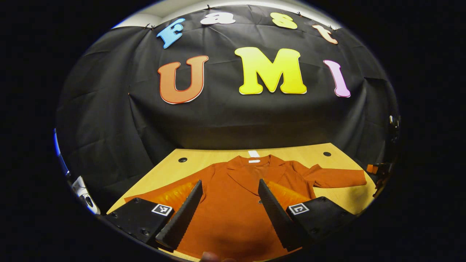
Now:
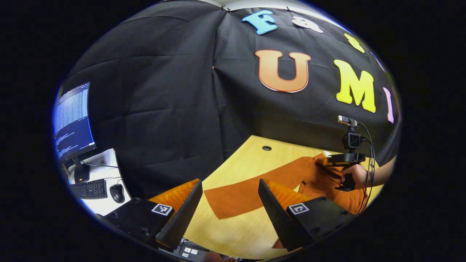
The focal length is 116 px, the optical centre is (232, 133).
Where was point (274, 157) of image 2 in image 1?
[186, 167]
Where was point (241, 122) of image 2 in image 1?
[164, 138]
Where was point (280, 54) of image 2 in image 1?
[178, 64]
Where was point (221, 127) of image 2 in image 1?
[146, 146]
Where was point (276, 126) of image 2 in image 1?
[187, 136]
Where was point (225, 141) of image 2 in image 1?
[155, 158]
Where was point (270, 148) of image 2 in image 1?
[186, 159]
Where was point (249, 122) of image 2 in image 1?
[166, 137]
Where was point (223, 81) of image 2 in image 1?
[137, 104]
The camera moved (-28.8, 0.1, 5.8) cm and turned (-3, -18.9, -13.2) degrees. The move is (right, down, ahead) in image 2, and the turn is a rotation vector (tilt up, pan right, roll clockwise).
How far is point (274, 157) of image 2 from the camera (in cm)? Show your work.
Match in image 1: (186, 167)
Lens distortion: too large to triangulate
Depth by eye ≈ 50.9 cm
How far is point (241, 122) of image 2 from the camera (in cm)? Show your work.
Match in image 1: (164, 138)
Lens distortion: too large to triangulate
Depth by eye ≈ 74.5 cm
